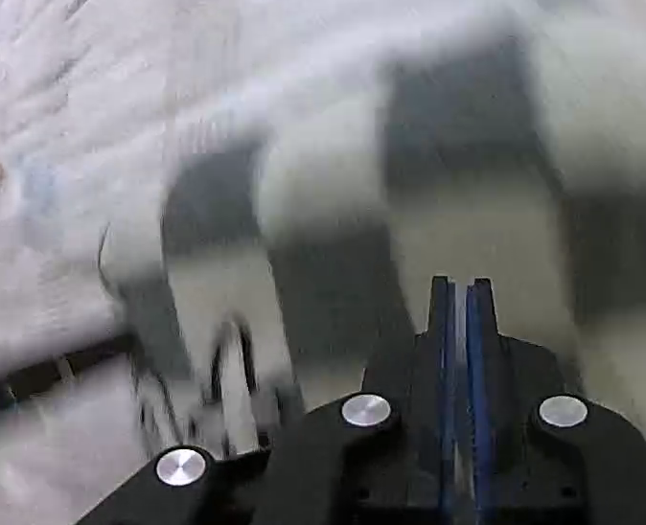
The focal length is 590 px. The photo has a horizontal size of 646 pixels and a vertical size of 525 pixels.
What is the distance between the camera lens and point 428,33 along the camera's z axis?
1.014 ft

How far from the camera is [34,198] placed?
21.37 inches

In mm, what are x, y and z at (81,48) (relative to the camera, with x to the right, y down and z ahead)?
(-246, -193, 519)

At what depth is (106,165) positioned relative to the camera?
0.475 m

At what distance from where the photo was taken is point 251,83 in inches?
15.08

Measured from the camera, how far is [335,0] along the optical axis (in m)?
0.348

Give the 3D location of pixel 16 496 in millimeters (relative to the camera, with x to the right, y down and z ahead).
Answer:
(-336, 260, 534)

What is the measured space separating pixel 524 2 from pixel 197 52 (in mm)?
249

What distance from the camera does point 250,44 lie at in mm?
388

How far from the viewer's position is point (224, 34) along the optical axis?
0.404 meters

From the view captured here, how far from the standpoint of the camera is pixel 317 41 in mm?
353

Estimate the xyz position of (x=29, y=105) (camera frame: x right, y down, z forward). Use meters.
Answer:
(-0.326, -0.149, 0.569)

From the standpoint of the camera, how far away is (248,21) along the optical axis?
15.38 inches
